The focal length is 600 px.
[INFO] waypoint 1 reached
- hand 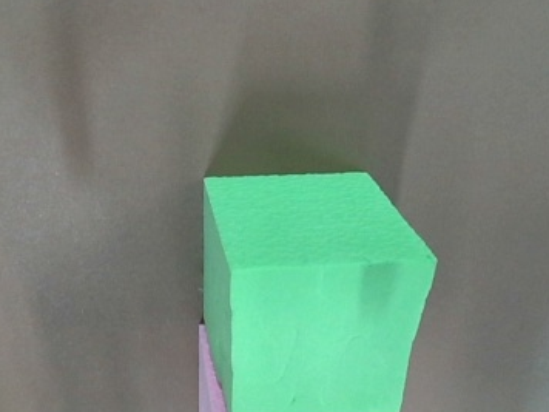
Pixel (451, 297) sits 25 cm from the camera.
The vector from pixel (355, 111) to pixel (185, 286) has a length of 9 cm.
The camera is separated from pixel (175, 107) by 19 cm.
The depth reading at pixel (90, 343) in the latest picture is 23 cm.
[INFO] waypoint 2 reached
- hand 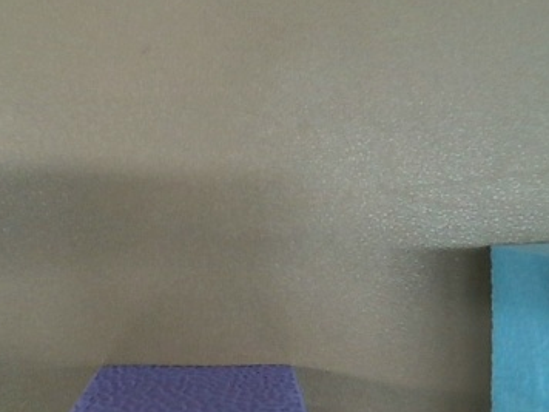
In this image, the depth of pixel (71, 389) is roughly 18 cm.
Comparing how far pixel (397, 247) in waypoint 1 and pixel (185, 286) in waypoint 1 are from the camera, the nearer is pixel (397, 247) in waypoint 1.
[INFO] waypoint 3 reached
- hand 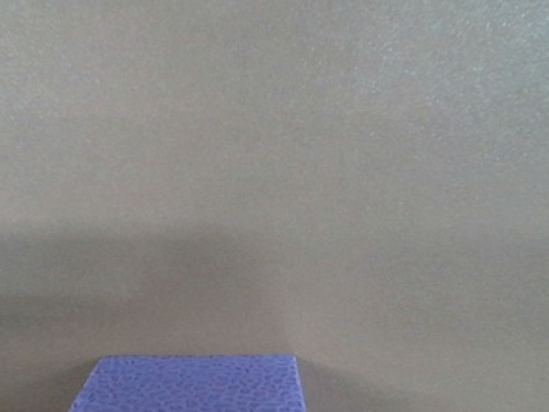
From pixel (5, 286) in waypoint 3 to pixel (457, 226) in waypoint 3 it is 14 cm.
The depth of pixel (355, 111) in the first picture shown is 21 cm.
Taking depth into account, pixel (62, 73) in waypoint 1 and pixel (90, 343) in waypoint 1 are 11 cm apart.
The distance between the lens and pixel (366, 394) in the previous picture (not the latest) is 19 cm.
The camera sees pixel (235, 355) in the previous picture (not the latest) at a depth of 18 cm.
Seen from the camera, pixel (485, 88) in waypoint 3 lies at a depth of 18 cm.
